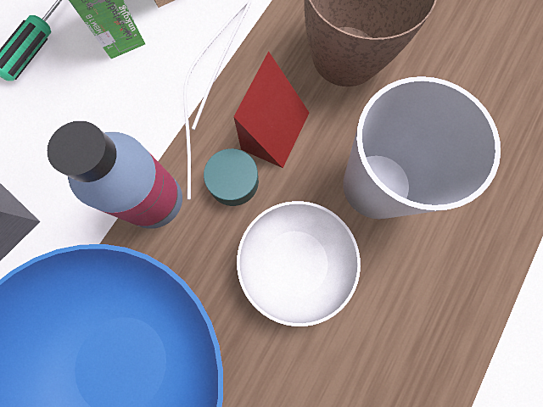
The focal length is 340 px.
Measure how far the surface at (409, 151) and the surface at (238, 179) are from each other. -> 13.8 cm
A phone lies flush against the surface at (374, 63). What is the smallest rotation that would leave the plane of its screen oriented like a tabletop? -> 80 deg
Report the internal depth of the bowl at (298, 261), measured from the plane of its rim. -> 3.1 cm
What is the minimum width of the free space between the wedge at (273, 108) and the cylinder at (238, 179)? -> 0.7 cm
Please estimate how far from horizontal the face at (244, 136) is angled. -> 90 deg
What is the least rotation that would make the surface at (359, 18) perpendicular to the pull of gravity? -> 74 deg
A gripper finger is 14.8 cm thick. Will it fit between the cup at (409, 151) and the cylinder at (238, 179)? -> nope
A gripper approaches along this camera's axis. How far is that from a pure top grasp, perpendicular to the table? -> 13 deg
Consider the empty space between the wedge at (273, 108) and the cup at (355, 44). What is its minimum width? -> 3.2 cm
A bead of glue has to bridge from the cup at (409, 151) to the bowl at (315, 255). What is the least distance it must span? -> 1.9 cm
